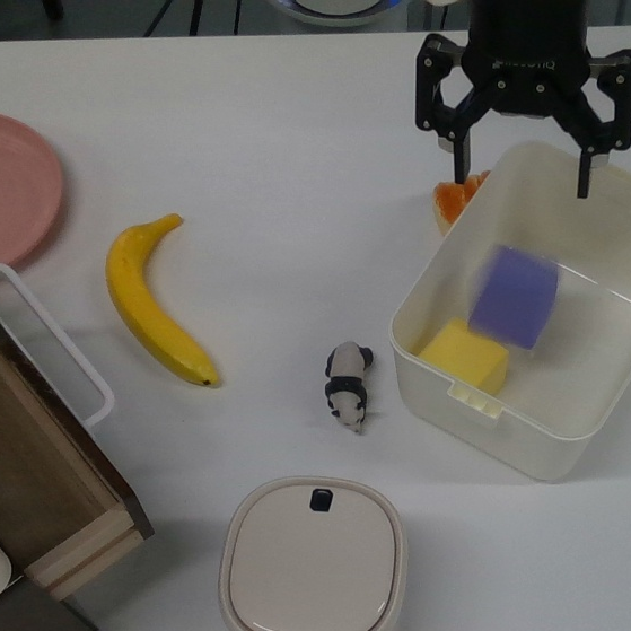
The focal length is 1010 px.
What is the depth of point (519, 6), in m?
0.585
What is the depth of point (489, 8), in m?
0.596
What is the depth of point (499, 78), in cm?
64.4
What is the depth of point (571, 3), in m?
0.593
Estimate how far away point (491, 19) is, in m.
0.600
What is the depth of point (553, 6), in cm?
58.6
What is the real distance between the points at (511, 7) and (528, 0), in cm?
1.1
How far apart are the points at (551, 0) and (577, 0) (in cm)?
2.1
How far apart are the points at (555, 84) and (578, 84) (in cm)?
1.4
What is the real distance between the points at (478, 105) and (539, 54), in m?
0.068
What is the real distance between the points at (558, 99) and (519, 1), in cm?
8.0
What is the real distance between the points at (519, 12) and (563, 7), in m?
0.026
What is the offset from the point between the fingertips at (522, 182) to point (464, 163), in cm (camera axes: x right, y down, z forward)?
-4.2, -1.2, -0.6
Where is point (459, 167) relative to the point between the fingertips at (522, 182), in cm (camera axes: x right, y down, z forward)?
-4.5, -0.8, -0.9
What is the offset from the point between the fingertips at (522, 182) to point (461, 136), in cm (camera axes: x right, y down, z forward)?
-4.5, -2.7, -2.5
